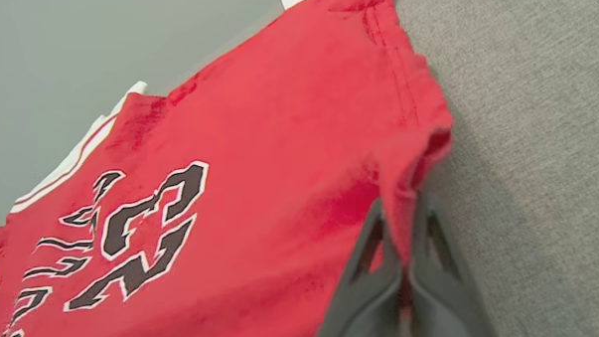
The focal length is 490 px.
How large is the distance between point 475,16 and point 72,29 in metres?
0.681

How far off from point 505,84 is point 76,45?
72.7cm

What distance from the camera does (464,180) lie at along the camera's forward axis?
0.576 ft

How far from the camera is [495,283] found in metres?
0.147

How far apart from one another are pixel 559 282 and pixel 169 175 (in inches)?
8.06

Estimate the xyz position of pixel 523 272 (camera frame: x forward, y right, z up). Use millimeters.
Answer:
(143, 69, -33)

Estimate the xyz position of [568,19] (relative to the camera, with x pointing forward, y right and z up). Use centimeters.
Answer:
(18.7, 11.1, 6.2)

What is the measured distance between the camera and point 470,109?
19.2 cm

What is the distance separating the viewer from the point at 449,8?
0.800 ft

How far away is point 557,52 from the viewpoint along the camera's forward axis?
0.591ft

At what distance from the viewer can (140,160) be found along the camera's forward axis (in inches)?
12.31

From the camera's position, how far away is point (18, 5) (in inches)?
29.02

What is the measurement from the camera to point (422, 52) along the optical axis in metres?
0.233

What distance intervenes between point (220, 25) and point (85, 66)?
0.216 m

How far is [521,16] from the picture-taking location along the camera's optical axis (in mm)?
205

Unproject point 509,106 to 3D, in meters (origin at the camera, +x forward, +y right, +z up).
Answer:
(0.180, 0.081, 0.024)
